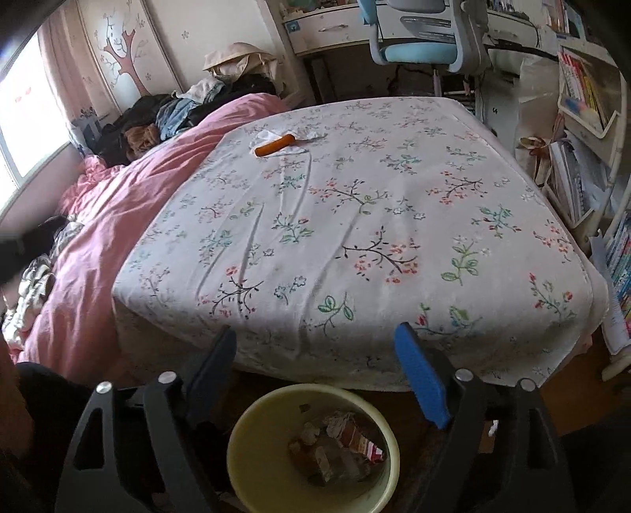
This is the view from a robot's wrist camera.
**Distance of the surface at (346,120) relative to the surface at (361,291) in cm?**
34.0

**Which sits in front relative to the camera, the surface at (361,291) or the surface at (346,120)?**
surface at (361,291)

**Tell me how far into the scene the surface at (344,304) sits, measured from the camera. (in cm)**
14.1

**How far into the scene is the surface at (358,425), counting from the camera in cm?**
33.1

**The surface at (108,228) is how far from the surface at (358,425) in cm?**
53.4

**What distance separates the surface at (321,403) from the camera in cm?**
32.9

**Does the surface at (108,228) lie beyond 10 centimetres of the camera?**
yes

